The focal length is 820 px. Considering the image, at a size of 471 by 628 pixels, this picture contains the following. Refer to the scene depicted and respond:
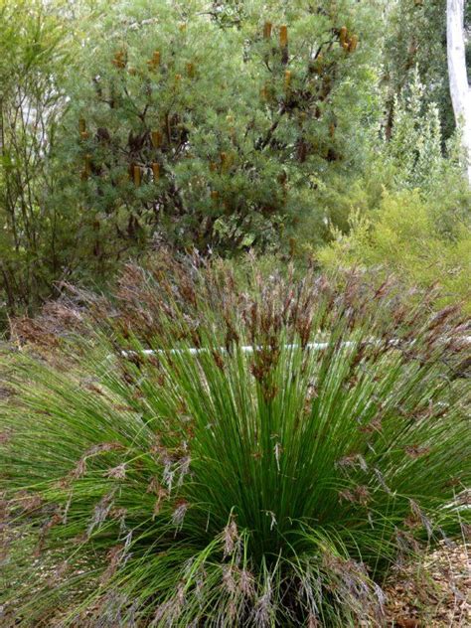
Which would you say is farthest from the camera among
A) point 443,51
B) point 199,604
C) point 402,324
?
point 443,51

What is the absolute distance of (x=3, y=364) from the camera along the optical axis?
299 centimetres

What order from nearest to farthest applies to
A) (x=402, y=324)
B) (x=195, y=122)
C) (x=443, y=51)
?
1. (x=402, y=324)
2. (x=195, y=122)
3. (x=443, y=51)

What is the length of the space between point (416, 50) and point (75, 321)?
74.7 ft

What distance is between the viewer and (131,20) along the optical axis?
8531mm

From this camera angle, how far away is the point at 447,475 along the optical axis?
2.48 m

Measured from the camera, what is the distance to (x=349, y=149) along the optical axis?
8.59m

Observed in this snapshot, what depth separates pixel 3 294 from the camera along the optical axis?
880 cm

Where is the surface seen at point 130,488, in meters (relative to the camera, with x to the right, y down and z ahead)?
(-0.32, 0.52, 2.46)

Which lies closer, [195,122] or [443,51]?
[195,122]

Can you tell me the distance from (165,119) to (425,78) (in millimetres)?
16860

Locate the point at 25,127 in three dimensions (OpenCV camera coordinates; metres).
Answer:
(-2.25, -1.99, 8.74)

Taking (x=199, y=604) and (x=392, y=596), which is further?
(x=392, y=596)

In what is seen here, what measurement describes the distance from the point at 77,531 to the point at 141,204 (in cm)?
640

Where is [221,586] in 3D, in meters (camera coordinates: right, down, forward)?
(-0.04, 0.71, 2.12)

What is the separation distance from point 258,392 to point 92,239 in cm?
644

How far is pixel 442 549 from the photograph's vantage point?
238 centimetres

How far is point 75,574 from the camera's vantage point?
2.40m

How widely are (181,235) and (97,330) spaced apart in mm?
5776

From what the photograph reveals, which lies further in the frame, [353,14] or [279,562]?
[353,14]

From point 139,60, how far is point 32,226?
6.86ft

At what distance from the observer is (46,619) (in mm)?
2402

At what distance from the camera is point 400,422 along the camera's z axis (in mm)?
2480
